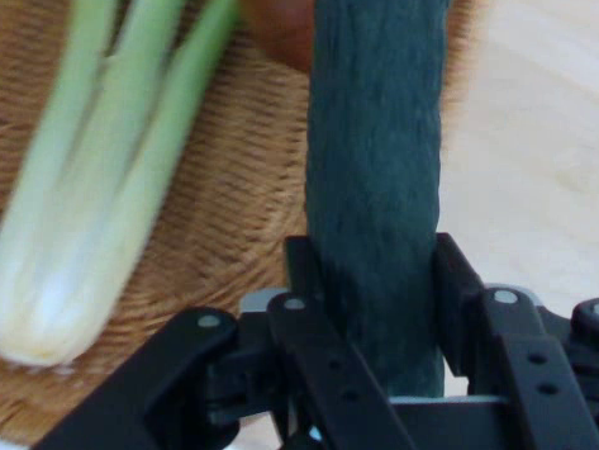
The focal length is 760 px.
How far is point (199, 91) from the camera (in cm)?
35.4
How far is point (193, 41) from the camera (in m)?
0.349
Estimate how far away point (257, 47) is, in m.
0.368
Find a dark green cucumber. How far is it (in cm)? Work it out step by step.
Pixel: (378, 115)
Endpoints: (308, 136), (440, 141)
Size in the image = sqrt((440 - 308)^2 + (141 - 136)^2) = 132 px
Actual size ≈ 3.0 cm
Depth = focal length * actual size / size in the image = 760 * 3.0 / 132 = 17.3 cm
